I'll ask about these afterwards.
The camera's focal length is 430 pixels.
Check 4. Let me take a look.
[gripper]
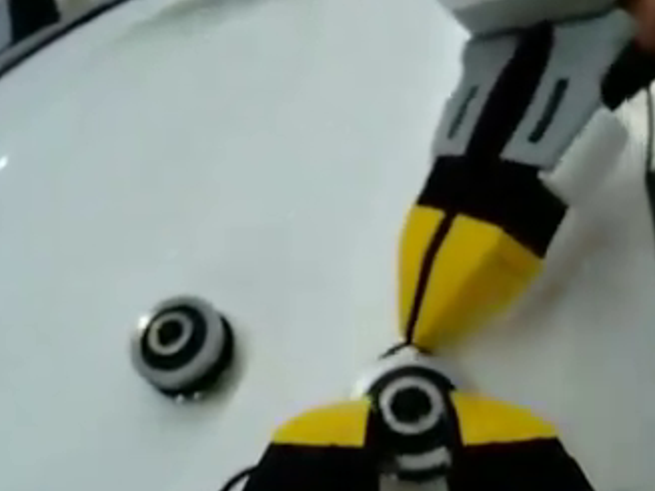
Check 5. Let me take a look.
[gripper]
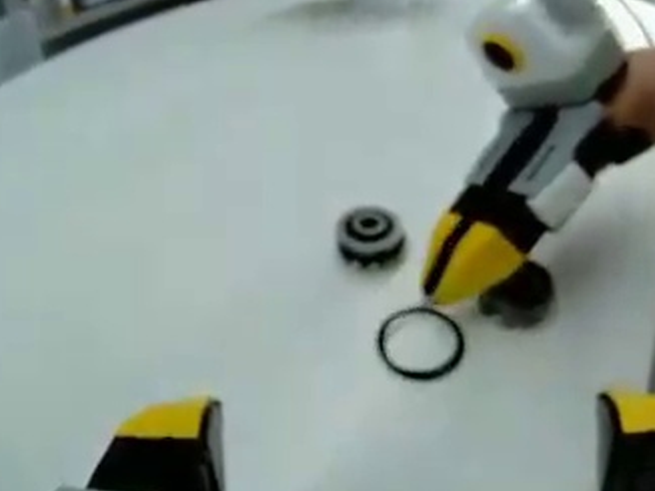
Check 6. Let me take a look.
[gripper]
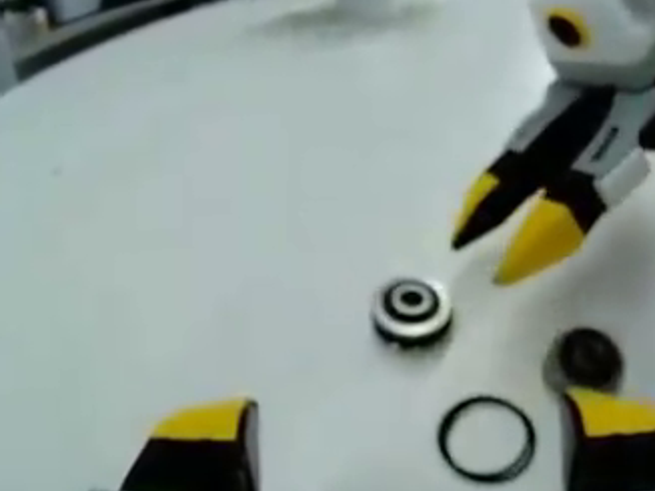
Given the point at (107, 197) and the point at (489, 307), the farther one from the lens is the point at (107, 197).
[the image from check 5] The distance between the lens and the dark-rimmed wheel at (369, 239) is 0.255 m.
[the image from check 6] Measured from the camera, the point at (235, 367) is 0.221 m away.
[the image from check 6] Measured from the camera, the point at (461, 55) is 0.562 m away.
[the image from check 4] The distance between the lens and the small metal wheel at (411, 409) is 0.126 m.
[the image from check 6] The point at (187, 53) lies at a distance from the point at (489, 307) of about 0.689 m.
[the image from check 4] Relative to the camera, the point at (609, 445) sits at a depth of 0.114 m.
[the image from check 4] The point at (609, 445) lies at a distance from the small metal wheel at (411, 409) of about 0.074 m.
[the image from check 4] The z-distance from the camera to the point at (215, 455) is 0.144 m.
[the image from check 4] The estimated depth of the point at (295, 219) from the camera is 0.225 m.
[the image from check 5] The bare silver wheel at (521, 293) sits 0.210 m from the camera.
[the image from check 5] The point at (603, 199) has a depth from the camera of 0.290 m.
